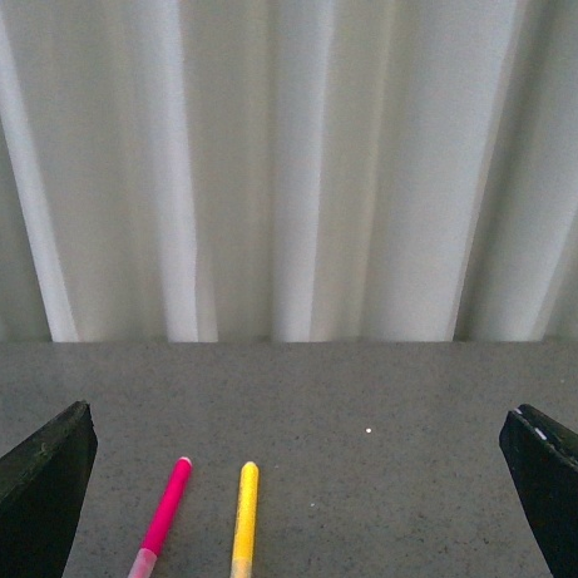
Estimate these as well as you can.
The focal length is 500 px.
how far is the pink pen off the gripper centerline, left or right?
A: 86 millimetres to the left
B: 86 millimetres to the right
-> A
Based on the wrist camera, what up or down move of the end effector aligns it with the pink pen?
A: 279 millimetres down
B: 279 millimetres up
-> A
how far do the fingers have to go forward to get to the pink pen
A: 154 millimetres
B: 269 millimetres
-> A
